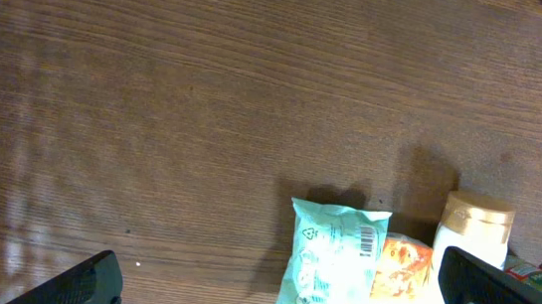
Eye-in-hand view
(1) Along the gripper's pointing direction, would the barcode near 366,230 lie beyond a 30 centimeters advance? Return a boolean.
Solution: false
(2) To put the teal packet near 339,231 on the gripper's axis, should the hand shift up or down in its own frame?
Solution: Move down.
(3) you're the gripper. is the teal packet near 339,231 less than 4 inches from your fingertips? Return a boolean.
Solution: false
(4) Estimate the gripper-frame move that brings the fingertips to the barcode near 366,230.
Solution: It's 2.6 inches right, 3.7 inches down and 5.1 inches forward in the gripper's frame.
